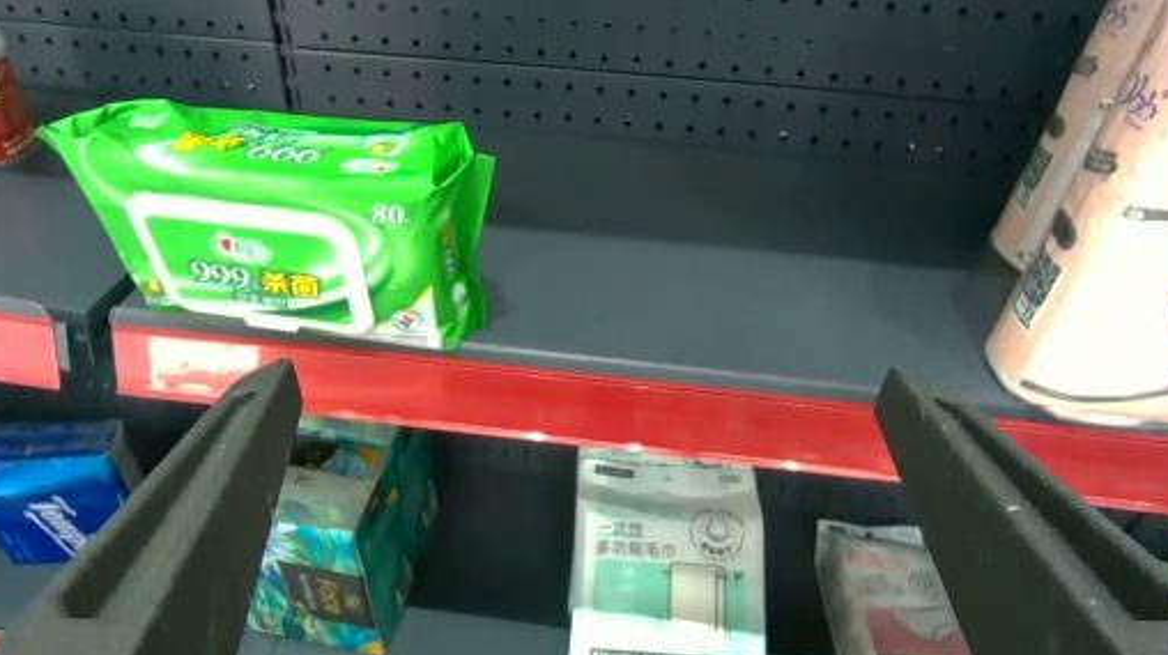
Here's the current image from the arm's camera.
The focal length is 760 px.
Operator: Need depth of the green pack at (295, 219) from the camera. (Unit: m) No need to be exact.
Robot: Depth: 0.32 m.
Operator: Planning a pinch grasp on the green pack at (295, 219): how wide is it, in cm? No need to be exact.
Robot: Something like 10 cm.
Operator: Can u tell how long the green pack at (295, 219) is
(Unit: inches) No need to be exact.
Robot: I make the green pack at (295, 219) about 7 in.
